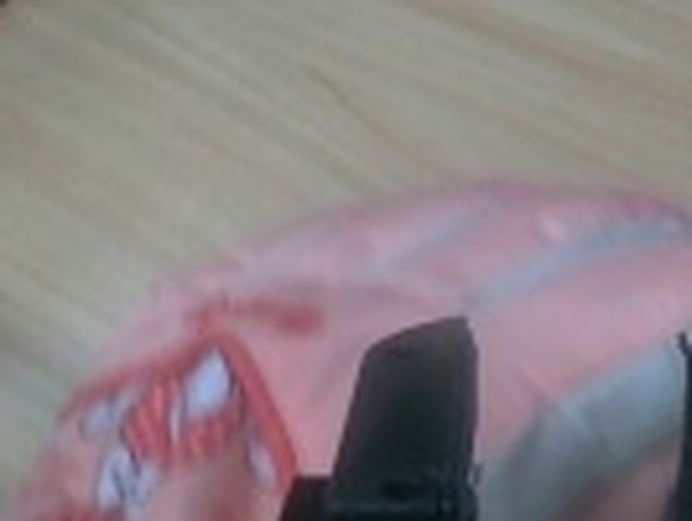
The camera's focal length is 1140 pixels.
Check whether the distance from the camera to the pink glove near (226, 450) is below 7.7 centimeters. no
